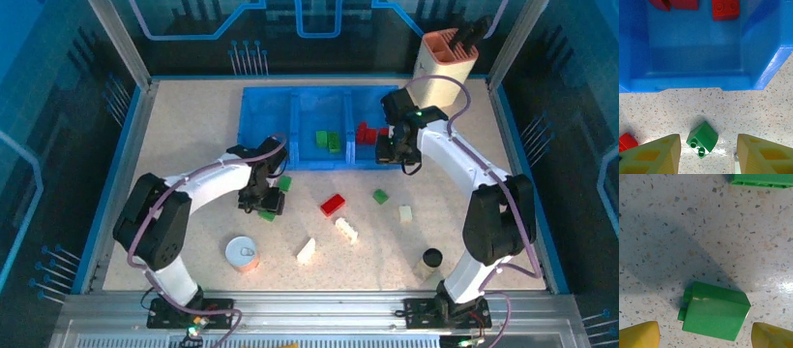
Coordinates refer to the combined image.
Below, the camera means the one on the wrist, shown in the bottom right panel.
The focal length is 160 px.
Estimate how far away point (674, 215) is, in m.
0.094
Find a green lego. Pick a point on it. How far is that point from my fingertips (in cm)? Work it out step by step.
Where the fingertips would meet: pixel (705, 330), depth ~ 9.3 cm
Green lego: pixel (715, 311), depth ~ 10.2 cm
Ahead = object depth - fingertip depth = 10.2 - 9.3 = 0.9 cm
Right of the fingertips ~ 0.7 cm
Down from the fingertips ~ -0.9 cm
Straight-line distance = sqrt(ahead**2 + right**2 + down**2) = sqrt(0.9**2 + 0.7**2 + (-0.9)**2) = 1.5 cm
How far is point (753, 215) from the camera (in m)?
0.093
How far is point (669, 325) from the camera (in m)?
0.125
